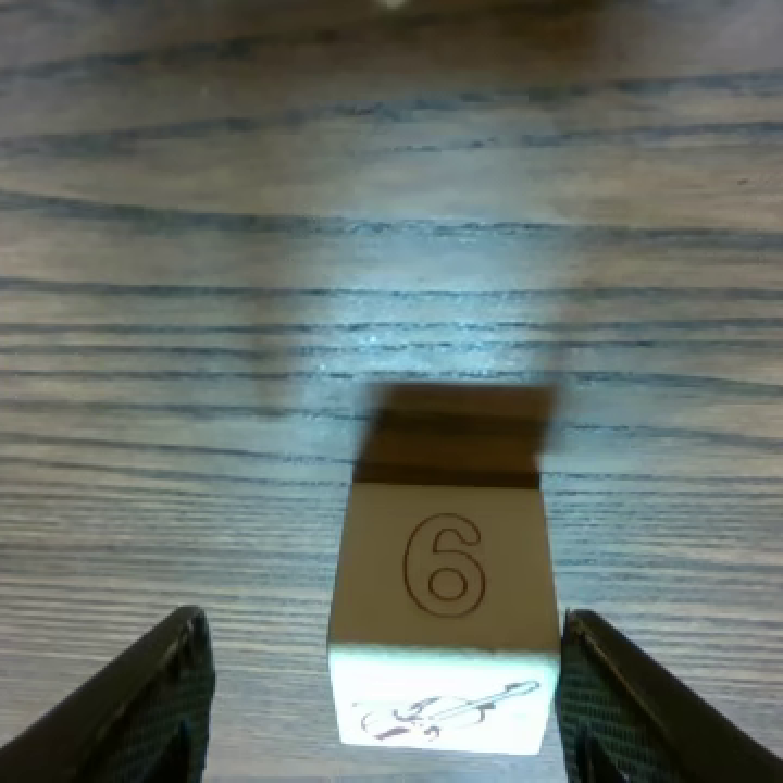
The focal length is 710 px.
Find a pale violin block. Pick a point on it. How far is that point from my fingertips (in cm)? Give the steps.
Where the fingertips would meet: pixel (379, 648), depth ≈ 9.5 cm
Pale violin block: pixel (442, 618), depth ≈ 9.3 cm
Ahead = object depth − fingertip depth = 9.3 − 9.5 = -0.2 cm
Right of the fingertips ≈ 0.8 cm
Down from the fingertips ≈ -0.4 cm
Total distance = √(ahead² + right² + down²) = √((-0.2)² + 0.8² + (-0.4)²) = 0.9 cm
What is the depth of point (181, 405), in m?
0.107
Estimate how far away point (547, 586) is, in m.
0.097
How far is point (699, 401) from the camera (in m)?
0.098
